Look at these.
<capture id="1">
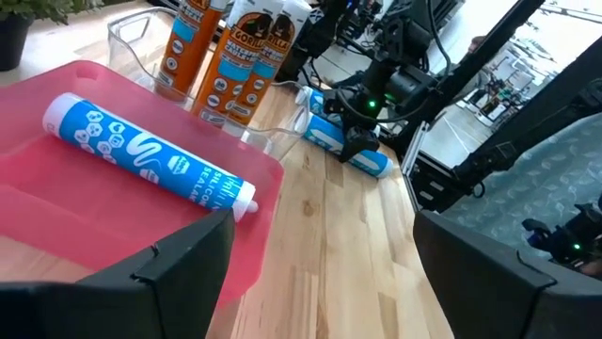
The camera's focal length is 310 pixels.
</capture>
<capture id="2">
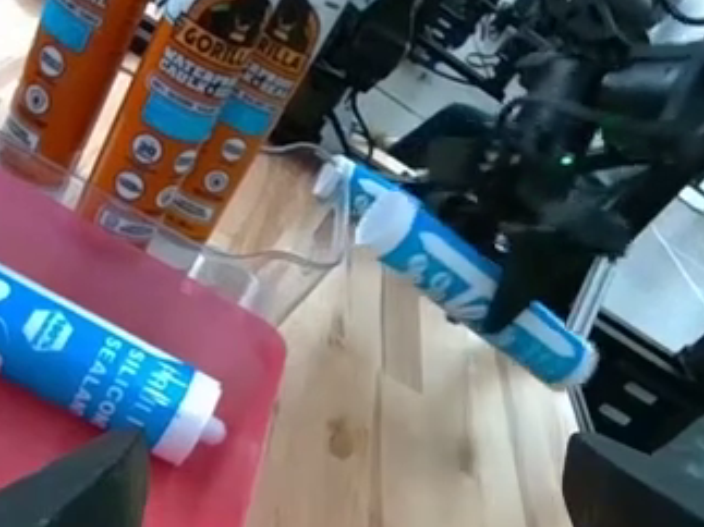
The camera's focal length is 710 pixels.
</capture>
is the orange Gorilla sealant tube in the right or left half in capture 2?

left

